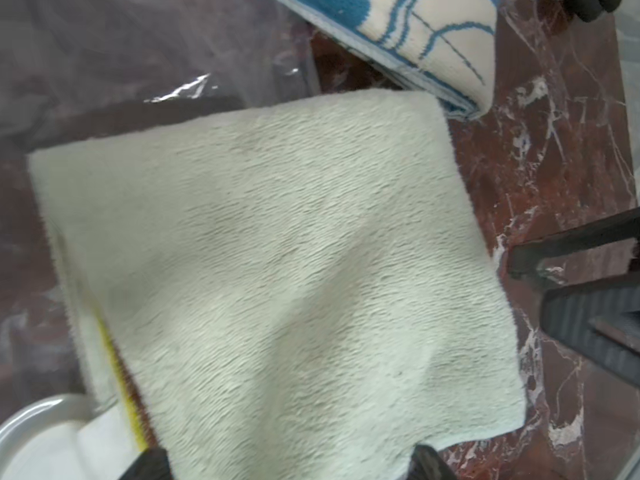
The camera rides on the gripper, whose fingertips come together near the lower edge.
To point directly at the round white valve cap, which way does the arm need to shift in the wrist camera view, upward or downward?
Down
Identify whether the round white valve cap is left or right of the gripper in the image.
Left
2 centimetres forward along the gripper axis — would that still leave it short of the round white valve cap? (yes/no)
Yes
